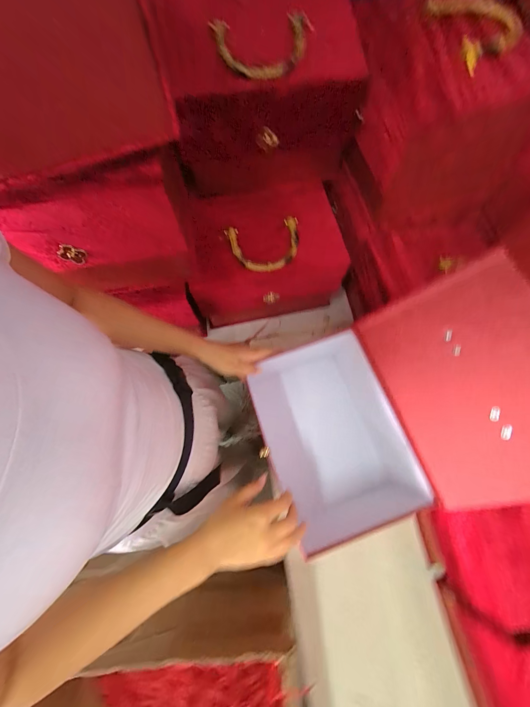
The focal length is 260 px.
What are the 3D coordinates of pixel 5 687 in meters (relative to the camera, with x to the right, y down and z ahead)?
(-0.219, 0.281, 0.218)

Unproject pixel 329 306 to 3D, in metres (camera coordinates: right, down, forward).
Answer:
(0.166, -0.119, 0.661)

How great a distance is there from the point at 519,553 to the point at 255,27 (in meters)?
0.884

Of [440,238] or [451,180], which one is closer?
[451,180]

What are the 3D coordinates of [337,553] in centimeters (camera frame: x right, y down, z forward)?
(13.7, 37.9, 49.0)

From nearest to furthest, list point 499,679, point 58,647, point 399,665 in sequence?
1. point 58,647
2. point 499,679
3. point 399,665

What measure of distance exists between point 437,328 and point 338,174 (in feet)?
1.165

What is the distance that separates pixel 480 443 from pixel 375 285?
368mm

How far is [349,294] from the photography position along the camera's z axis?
719 millimetres

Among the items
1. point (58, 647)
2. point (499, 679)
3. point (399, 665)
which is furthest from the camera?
point (399, 665)

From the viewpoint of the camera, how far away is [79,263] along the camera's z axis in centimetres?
37.0

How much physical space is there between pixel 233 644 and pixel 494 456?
0.411 metres

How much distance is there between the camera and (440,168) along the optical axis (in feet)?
1.291

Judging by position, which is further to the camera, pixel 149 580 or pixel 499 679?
pixel 499 679

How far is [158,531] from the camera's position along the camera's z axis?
0.371m

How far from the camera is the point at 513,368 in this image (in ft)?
1.069

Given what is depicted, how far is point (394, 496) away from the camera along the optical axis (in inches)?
19.16

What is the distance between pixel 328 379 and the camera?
1.912 feet

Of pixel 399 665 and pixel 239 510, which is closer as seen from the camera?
pixel 239 510

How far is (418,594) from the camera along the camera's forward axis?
46.6cm

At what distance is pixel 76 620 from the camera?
0.849 feet

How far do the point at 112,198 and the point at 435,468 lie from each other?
55.0 cm

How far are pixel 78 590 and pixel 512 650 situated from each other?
0.521 meters
